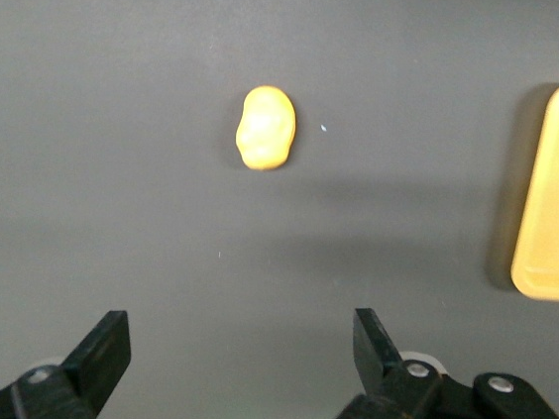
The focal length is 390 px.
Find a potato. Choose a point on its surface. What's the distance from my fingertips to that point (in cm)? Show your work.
Where the fingertips would meet: at (242, 334), depth: about 16.4 cm
Potato: at (266, 127), depth: about 42.5 cm
Forward = object depth - fingertip depth = 42.5 - 16.4 = 26.1 cm
Right of the fingertips: about 1.0 cm
Down from the fingertips: about -13.1 cm
Distance = sqrt(forward^2 + right^2 + down^2) = sqrt(26.1^2 + 1.0^2 + (-13.1)^2) = 29.2 cm
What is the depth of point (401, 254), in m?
0.501
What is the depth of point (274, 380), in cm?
56.4
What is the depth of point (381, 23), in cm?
43.4
